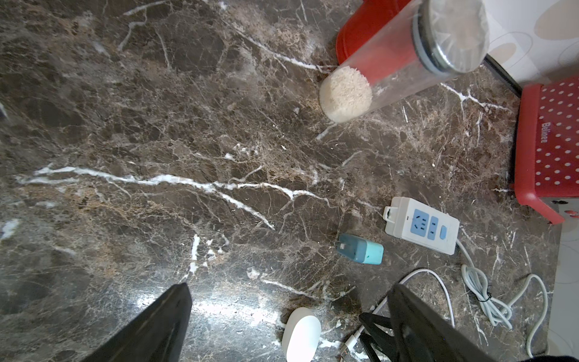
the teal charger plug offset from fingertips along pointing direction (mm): 128
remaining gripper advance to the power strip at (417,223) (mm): 184
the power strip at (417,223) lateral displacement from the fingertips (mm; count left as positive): -197
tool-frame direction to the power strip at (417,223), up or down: down
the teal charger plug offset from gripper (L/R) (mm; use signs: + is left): -90
